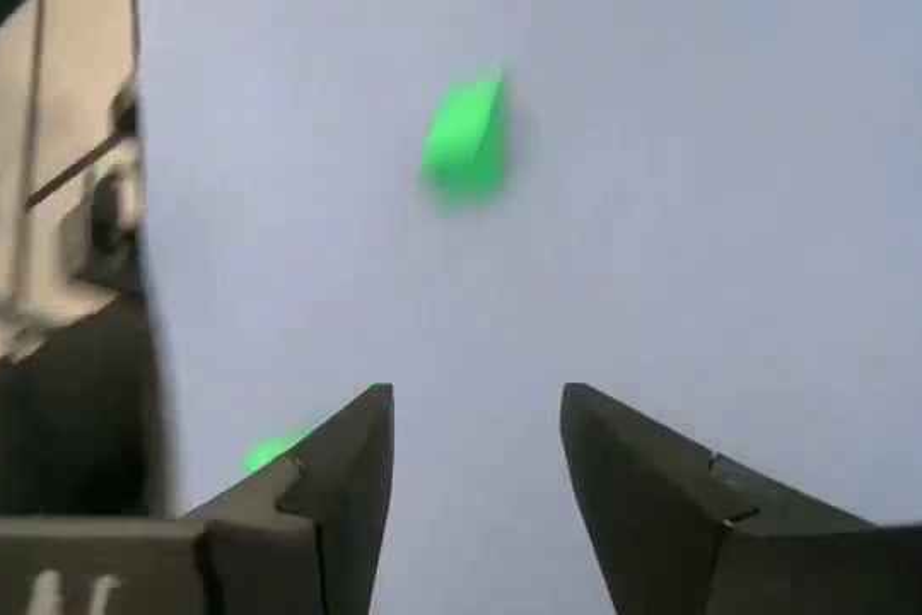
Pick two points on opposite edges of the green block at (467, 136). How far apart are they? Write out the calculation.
Actual span ≈ 3.7 cm
Edges: (425, 136), (506, 136)
Span in pixels = 506 − 425 = 81 px
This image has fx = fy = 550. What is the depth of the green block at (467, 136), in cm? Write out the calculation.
Depth = focal length × actual span ÷ span in pixels = 550 × 3.7 ÷ 81 = 25.1 cm
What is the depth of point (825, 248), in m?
0.183
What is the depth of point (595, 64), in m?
0.245
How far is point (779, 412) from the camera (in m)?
0.177
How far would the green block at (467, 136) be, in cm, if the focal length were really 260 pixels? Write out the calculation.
Depth = focal length × actual span ÷ span in pixels = 260 × 3.7 ÷ 81 = 11.9 cm
